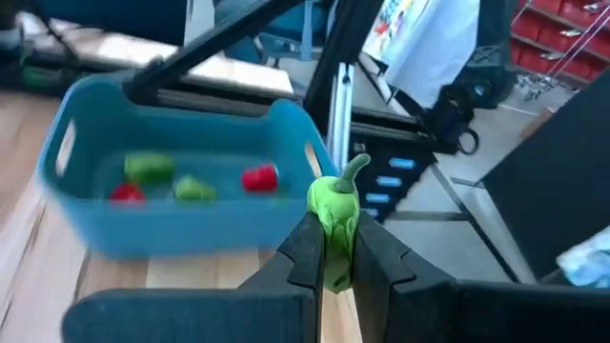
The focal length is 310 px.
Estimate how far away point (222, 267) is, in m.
0.259
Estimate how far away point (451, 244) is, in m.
1.722
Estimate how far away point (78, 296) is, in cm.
20.9
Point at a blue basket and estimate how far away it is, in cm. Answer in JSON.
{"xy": [216, 143], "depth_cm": 33.0}
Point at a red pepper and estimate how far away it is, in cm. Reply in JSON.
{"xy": [128, 193], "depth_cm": 26.6}
